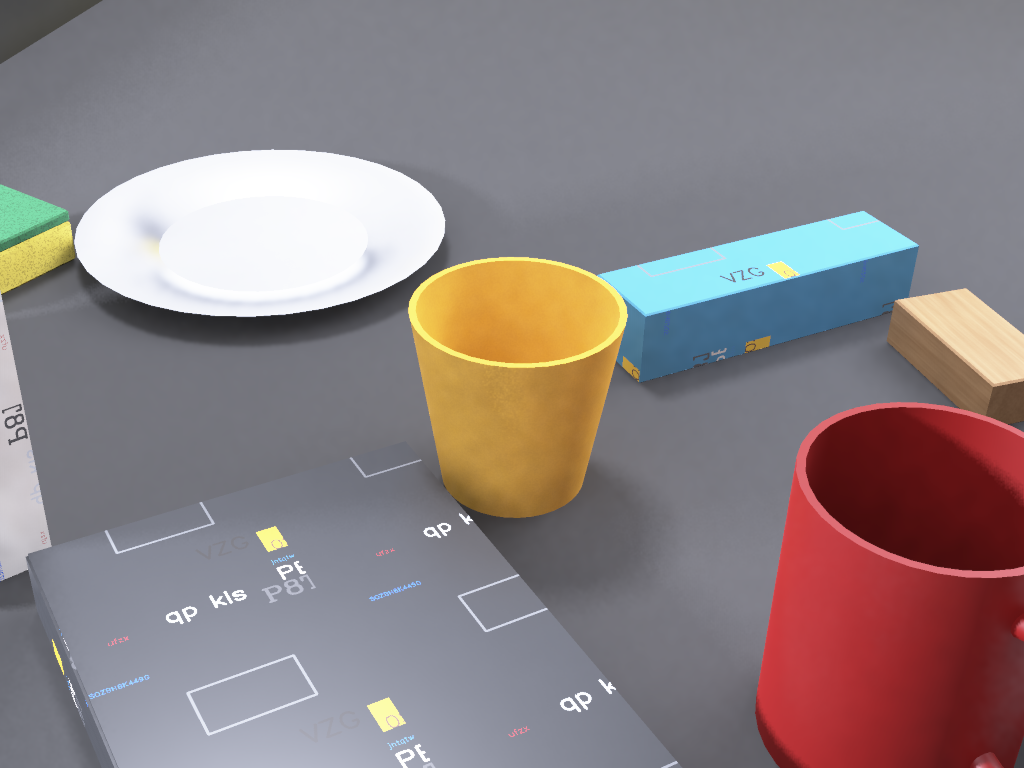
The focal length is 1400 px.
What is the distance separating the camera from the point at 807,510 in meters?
0.435

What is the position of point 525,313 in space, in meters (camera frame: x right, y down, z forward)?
(0.006, -0.031, 0.622)

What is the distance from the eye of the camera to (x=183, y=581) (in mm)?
516

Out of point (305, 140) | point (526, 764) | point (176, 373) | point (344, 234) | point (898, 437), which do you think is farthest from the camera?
point (305, 140)

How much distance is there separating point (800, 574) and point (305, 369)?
319 millimetres

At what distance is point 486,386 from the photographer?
54.9 cm

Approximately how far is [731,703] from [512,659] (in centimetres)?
8.6

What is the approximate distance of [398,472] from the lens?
1.887 feet

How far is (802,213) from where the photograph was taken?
85.0 centimetres

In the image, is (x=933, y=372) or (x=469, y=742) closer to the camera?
(x=469, y=742)

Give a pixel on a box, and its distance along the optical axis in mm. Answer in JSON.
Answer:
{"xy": [759, 292], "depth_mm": 695}

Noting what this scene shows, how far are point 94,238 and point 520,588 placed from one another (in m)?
0.378

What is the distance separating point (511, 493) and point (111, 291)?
0.285m

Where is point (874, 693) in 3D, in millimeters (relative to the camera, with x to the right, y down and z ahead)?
(113, 97, 439)

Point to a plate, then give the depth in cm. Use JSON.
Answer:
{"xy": [259, 233], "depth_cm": 80.2}

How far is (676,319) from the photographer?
2.221 ft

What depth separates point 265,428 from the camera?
64.8cm

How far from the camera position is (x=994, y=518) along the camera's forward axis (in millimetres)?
487

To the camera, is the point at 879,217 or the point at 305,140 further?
the point at 305,140
